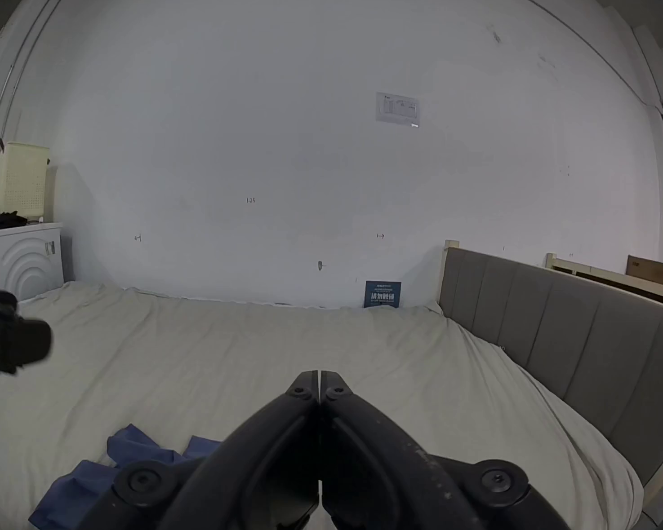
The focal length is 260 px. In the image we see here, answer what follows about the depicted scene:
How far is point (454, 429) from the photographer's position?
0.395m

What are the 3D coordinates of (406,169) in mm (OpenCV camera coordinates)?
(361, -457, 1133)

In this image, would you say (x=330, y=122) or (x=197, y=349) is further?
(x=330, y=122)

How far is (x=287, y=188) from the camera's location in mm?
1114

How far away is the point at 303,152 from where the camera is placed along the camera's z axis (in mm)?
1090

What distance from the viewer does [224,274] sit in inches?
45.45

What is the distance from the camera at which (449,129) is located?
3.631 ft

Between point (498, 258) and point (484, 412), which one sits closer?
point (484, 412)

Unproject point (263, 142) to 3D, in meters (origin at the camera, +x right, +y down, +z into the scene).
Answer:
(-0.312, -0.570, 1.067)

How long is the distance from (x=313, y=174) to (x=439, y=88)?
32.96 inches

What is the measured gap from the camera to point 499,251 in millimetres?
1230

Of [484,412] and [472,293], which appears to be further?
[472,293]

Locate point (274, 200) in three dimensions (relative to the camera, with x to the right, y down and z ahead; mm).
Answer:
(-259, -292, 1119)

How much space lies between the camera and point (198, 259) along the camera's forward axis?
3.724 feet

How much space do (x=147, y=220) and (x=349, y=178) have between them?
1048 mm

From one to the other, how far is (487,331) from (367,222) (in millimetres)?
697

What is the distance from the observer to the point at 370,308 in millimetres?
1141

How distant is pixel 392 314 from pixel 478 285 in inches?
15.08

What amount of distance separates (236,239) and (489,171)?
1.360 meters

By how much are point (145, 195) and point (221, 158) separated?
1.524ft

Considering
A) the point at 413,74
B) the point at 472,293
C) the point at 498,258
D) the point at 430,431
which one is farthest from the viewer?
the point at 413,74

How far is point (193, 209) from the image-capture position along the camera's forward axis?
1.094 metres

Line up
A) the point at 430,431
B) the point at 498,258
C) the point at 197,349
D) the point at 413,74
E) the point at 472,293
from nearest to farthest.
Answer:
the point at 430,431, the point at 197,349, the point at 498,258, the point at 472,293, the point at 413,74
